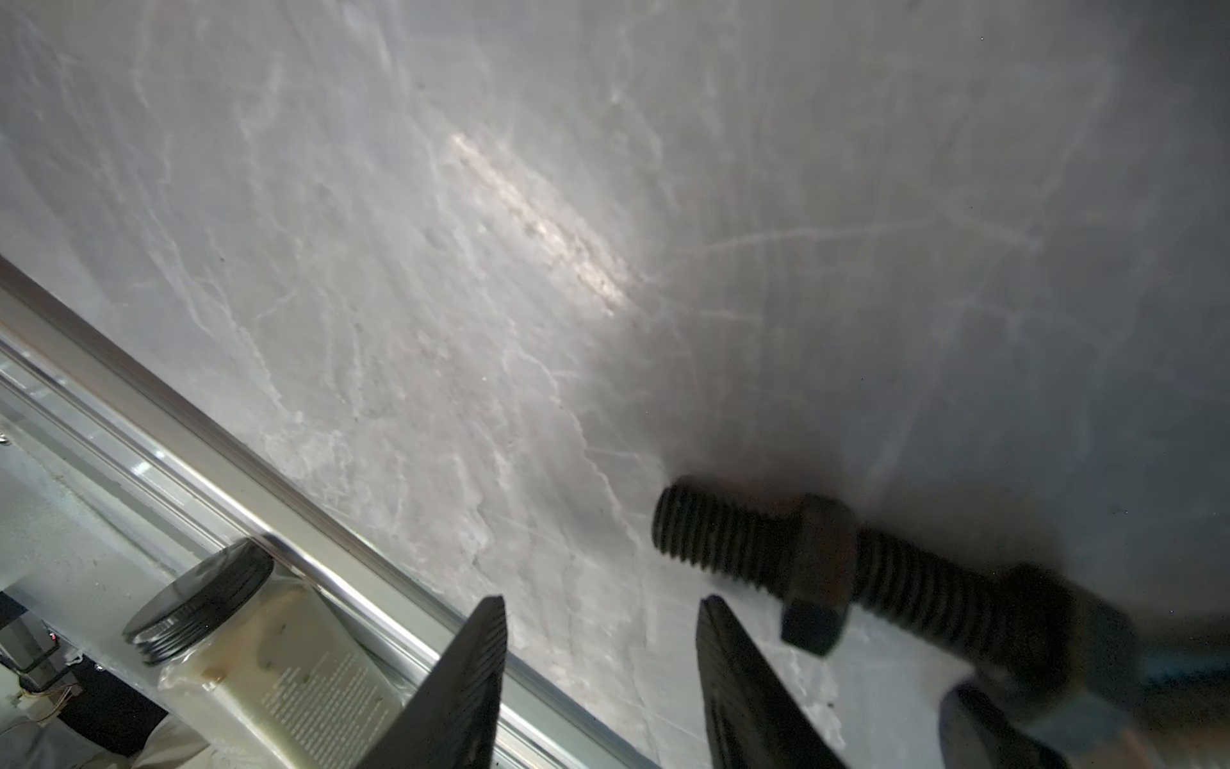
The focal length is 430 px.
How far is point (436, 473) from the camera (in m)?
0.12
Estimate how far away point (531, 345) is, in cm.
8.6
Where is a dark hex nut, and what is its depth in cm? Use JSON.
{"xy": [817, 596], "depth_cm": 6.6}
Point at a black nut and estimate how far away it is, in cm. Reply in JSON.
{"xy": [1074, 703], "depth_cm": 6.1}
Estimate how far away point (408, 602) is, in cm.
18.2
